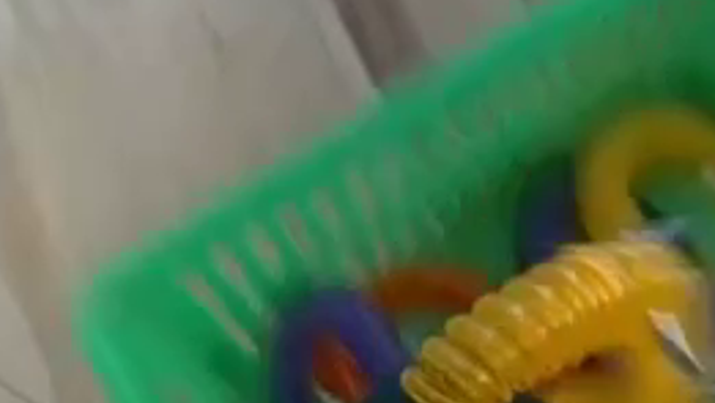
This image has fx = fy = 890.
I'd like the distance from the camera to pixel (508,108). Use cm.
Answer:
17.8 cm.
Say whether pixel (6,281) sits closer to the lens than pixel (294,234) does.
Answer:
No.
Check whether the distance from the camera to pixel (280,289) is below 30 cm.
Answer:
Yes.
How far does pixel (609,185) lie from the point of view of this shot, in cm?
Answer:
18.5 cm.
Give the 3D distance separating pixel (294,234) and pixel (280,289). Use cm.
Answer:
1.5 cm.
